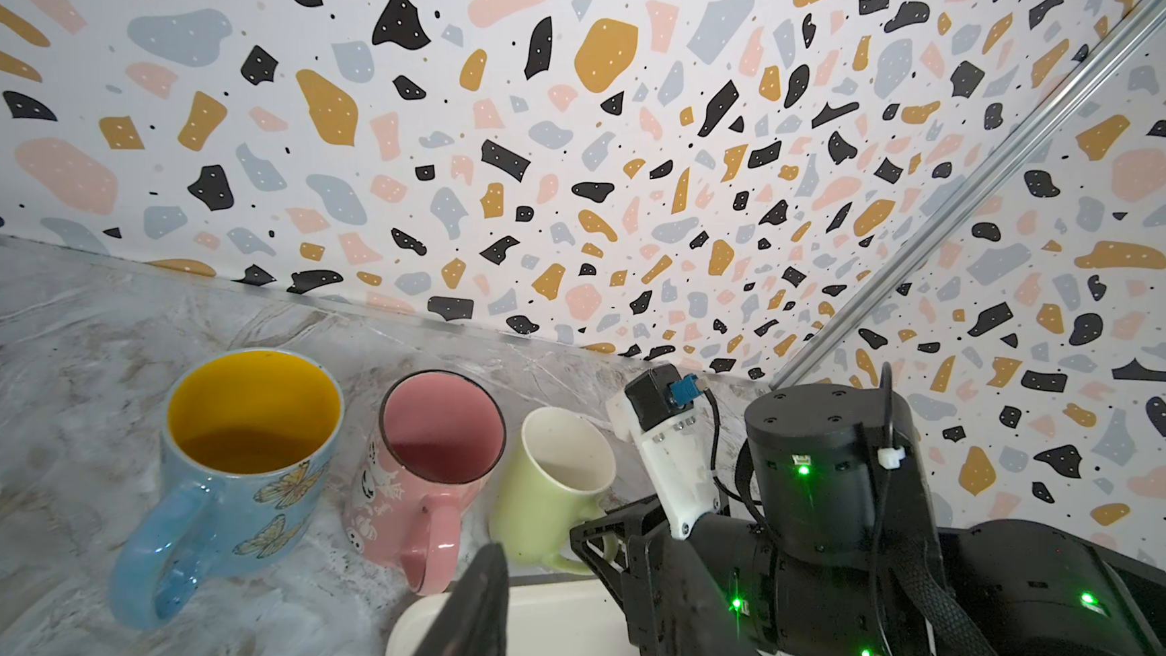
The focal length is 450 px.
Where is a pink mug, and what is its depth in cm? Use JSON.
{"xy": [436, 445], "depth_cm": 36.4}
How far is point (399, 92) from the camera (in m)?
0.405
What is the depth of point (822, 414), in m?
0.205
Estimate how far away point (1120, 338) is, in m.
0.573
